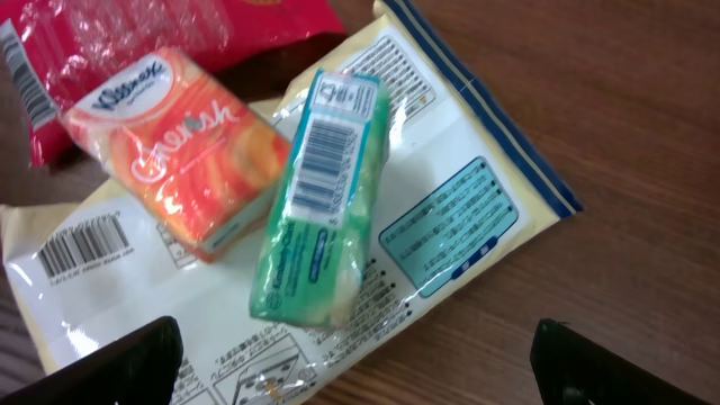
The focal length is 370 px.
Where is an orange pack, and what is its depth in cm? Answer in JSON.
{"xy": [173, 135], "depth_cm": 12.9}
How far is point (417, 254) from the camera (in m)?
0.15
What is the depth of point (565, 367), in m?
0.08
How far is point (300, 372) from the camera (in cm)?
13.2
